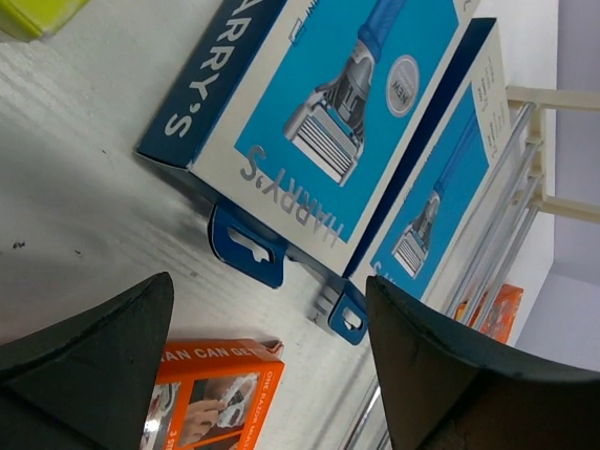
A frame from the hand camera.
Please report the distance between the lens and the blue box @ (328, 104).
16.4 cm
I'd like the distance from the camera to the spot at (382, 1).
17.1 cm
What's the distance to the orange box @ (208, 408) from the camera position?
17.3 cm
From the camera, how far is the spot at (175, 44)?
14.6 cm
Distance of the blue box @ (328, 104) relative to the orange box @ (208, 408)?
13.6 cm
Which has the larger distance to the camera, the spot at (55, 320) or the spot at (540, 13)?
The spot at (540, 13)
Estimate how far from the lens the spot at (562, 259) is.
85.3 cm
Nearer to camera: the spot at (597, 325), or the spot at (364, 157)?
The spot at (364, 157)
